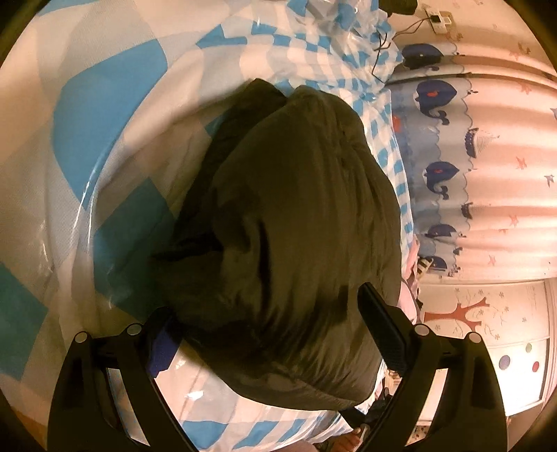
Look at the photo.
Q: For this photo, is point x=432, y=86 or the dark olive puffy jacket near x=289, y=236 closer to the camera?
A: the dark olive puffy jacket near x=289, y=236
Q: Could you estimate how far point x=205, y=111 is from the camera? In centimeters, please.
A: 11.9 centimeters
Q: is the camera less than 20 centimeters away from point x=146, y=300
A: yes
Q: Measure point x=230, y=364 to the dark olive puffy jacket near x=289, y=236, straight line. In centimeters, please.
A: 7.1 centimeters
